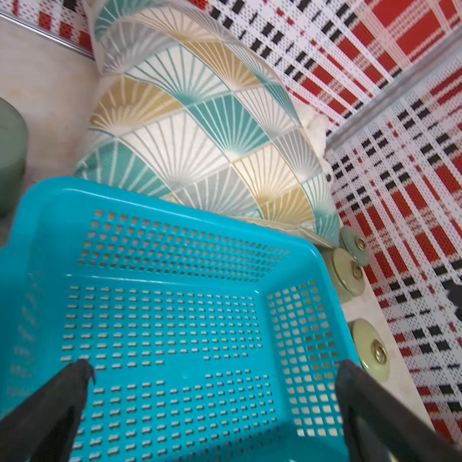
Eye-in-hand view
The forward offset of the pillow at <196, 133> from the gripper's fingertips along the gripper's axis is 8.4 in.
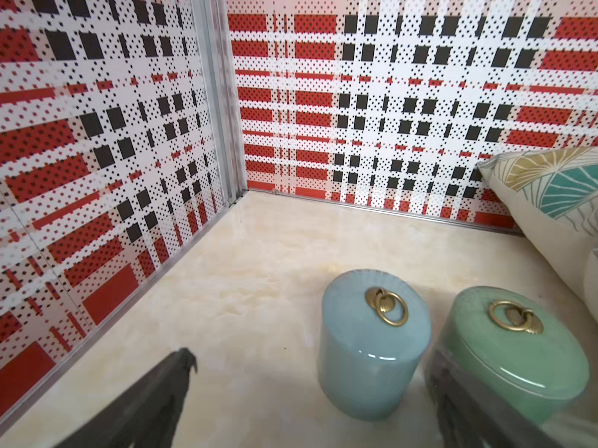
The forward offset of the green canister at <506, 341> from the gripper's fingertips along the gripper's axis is 1.9 in.
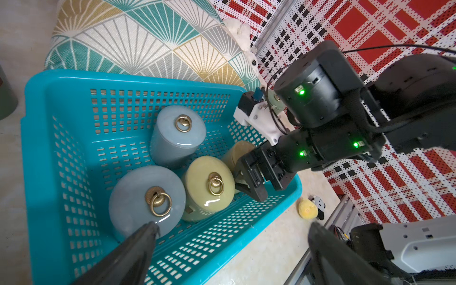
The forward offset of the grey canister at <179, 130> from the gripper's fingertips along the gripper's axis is 6.3 in.
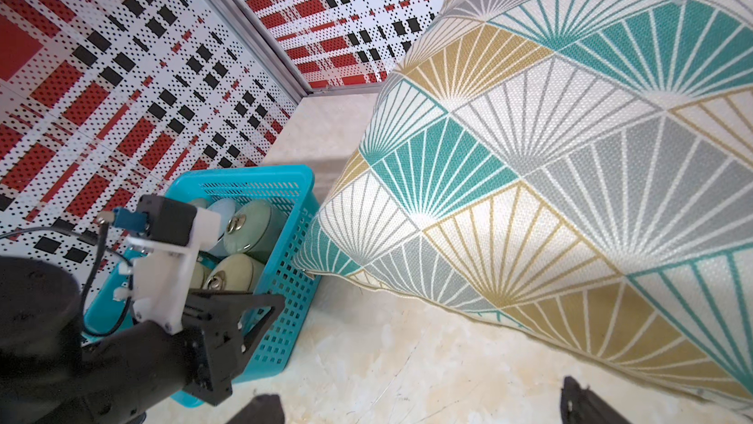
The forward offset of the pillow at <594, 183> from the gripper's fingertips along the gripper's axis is 3.7 in.
